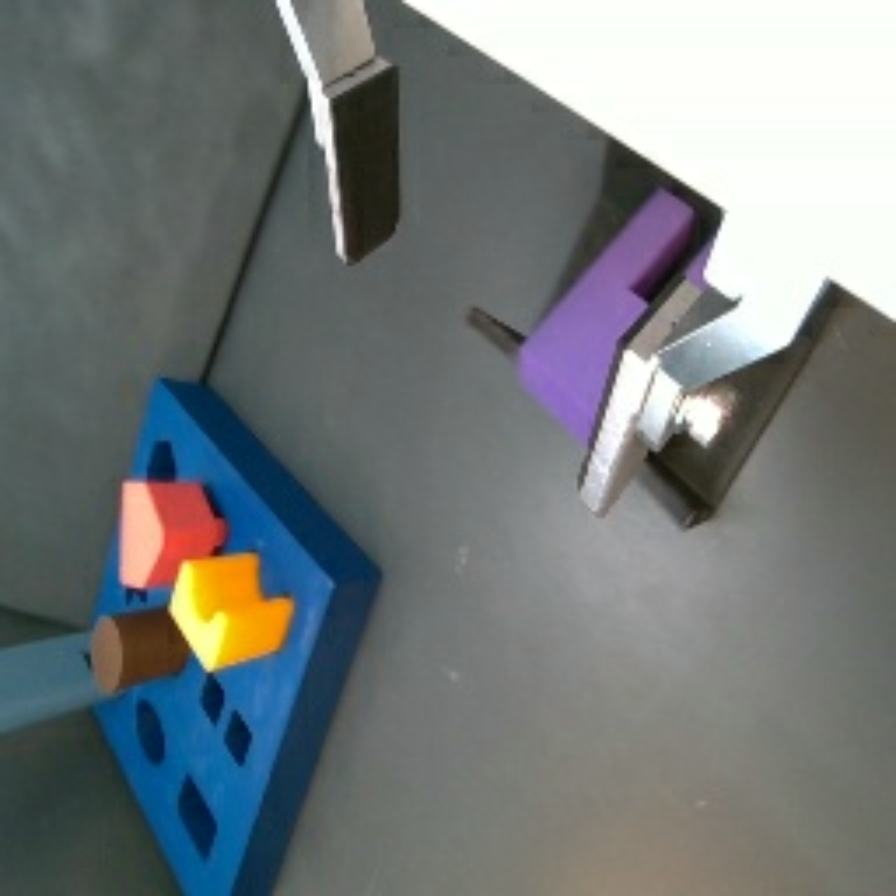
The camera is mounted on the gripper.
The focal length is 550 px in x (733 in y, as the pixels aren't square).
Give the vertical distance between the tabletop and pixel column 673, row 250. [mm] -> ~28 millimeters.
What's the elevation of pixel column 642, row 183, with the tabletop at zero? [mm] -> ~19 millimeters.
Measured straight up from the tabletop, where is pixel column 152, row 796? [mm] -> ~51 millimeters.
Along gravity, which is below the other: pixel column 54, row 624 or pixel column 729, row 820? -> Pixel column 729, row 820.
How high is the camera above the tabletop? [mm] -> ~300 millimeters.
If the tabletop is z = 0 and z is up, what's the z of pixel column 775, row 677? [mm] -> ~0 millimeters.
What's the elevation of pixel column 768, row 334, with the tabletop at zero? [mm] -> ~196 millimeters.
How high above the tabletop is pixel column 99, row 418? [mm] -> ~57 millimeters.
